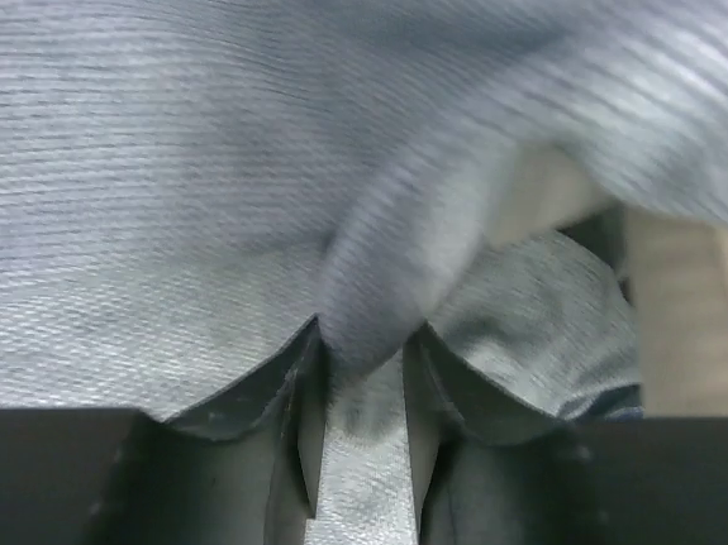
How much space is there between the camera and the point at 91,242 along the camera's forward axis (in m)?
0.15

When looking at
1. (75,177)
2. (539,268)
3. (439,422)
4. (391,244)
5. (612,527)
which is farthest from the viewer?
(539,268)

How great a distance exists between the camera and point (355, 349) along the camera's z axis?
0.14 metres

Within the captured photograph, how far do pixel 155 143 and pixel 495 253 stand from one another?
0.445 feet

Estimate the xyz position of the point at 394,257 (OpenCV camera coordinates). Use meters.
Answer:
(0.007, -0.004, 0.119)

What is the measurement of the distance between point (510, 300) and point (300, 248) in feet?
0.32

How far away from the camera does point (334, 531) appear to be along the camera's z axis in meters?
0.20

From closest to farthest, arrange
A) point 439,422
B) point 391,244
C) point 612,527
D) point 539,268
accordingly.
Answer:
point 612,527, point 439,422, point 391,244, point 539,268

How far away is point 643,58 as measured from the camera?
82 mm

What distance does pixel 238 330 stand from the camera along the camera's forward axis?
17.6 cm

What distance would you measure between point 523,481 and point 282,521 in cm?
4.4

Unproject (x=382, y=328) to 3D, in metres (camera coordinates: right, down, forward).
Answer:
(0.005, 0.015, 0.131)

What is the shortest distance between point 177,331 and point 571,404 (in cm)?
19.2

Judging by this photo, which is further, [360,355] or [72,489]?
[360,355]

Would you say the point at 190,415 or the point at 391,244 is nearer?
the point at 190,415

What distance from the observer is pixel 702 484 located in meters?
0.03

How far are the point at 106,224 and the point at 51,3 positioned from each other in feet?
0.20

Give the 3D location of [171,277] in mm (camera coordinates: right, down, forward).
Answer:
(-62, 2, 161)

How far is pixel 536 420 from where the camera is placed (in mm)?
75

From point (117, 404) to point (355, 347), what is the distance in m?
0.09

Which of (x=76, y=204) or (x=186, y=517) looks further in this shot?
(x=76, y=204)

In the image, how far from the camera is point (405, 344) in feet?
0.45

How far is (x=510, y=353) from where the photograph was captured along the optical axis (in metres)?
0.21
